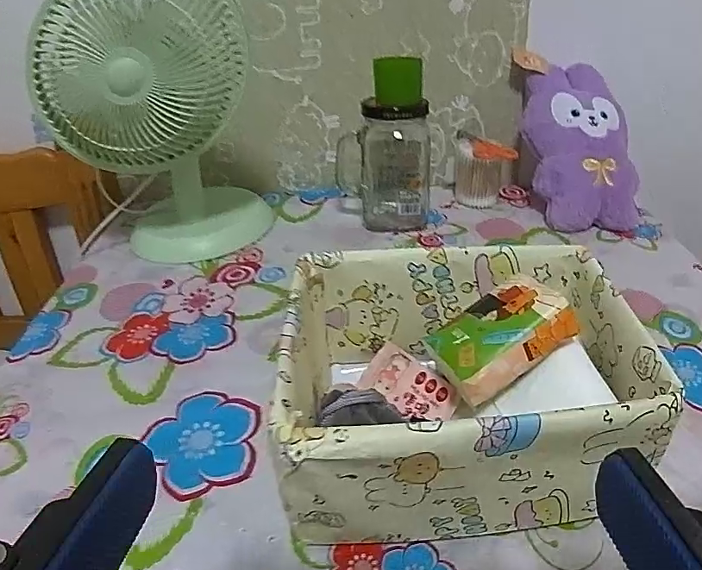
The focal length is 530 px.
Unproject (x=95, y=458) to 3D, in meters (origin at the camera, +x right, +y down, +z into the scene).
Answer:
(-0.176, 0.118, 0.320)

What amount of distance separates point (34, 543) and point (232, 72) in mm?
440

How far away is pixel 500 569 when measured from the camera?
0.245m

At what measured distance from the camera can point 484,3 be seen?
0.581 m

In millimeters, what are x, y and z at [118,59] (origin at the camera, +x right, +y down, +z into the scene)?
(-198, -191, 391)

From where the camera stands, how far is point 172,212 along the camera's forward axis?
1.987 feet

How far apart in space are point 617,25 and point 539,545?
0.642 m

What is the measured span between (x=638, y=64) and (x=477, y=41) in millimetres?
237

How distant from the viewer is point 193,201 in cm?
58.1

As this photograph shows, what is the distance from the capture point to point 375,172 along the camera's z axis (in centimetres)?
55.5

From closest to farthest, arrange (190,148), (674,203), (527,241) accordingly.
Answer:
1. (190,148)
2. (527,241)
3. (674,203)

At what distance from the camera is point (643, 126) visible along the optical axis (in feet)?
2.149

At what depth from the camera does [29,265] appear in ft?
2.367

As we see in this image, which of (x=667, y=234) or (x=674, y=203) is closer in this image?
(x=667, y=234)

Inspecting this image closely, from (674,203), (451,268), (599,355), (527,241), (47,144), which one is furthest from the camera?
(674,203)

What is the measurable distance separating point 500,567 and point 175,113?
424mm

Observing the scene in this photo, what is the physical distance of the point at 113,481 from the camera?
9.1cm

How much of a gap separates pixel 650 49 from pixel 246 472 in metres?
0.711

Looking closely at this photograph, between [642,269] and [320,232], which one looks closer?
[642,269]

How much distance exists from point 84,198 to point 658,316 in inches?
27.63

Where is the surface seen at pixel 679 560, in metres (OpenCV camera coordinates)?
(0.054, 0.046, 0.068)

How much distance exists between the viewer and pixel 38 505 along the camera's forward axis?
28.3 cm

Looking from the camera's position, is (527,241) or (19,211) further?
(19,211)
